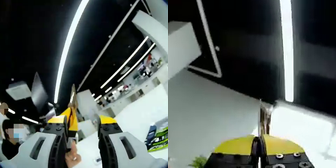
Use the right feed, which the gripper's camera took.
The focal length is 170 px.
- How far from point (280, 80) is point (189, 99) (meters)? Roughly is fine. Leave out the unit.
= 1.81
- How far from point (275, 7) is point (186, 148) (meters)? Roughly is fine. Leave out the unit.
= 2.47
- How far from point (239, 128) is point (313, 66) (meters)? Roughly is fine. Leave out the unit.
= 1.50
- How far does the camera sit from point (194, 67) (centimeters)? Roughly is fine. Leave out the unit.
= 363
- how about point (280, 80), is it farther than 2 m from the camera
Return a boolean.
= true
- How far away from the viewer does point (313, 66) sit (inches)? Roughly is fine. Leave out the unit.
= 89
